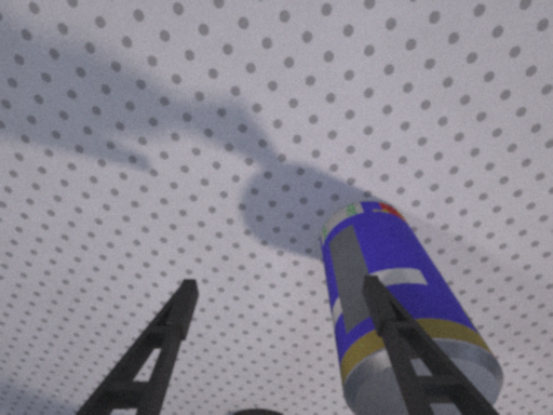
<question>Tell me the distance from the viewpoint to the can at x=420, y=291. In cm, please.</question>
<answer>It's 13.6 cm away.</answer>
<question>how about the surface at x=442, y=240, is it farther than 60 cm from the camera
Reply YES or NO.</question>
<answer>NO</answer>
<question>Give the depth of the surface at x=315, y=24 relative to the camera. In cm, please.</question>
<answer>16.6 cm from the camera.</answer>
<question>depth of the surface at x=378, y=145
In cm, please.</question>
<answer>Estimated at 19.8 cm.</answer>
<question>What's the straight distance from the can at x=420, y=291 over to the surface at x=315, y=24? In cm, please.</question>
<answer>They're about 14.9 cm apart.</answer>
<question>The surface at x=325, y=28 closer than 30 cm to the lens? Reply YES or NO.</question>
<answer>YES</answer>
